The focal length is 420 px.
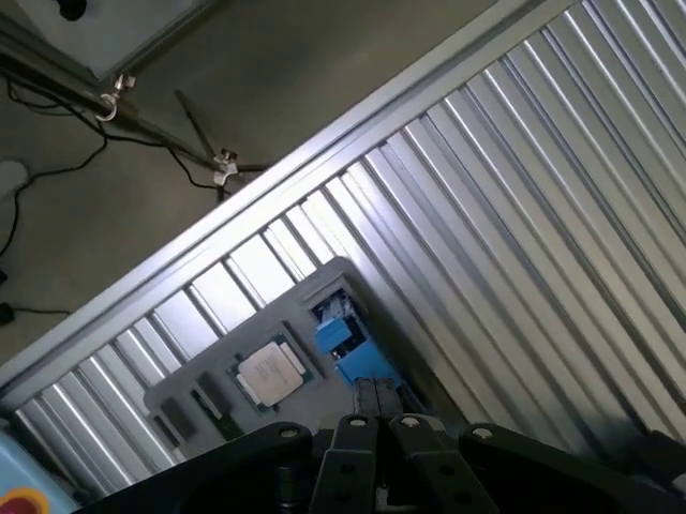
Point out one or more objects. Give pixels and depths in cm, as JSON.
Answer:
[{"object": "chip", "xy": [273, 374], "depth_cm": 33.2}, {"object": "disk", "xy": [340, 333], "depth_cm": 18.3}]

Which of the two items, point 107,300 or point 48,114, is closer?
point 107,300

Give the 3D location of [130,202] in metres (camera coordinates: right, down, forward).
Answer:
(-0.594, -0.165, 1.174)

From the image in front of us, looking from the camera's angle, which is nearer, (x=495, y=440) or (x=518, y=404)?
(x=495, y=440)

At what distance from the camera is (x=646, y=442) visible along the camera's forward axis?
337 mm

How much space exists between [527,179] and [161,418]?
0.349m

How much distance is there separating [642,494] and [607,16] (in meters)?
0.394

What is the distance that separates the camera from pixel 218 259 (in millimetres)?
348

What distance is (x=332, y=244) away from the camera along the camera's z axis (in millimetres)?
348

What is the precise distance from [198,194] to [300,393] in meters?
0.953

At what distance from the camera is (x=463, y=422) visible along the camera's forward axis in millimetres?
352

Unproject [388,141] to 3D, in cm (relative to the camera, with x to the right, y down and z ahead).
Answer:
(3.8, -9.8, 34.4)

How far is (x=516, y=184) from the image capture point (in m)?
0.344

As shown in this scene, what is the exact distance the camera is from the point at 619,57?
343mm

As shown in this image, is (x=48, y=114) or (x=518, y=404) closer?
(x=518, y=404)

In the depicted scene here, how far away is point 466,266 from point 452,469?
0.277m

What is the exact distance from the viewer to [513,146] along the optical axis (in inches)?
13.53

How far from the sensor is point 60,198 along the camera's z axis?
117.3 cm
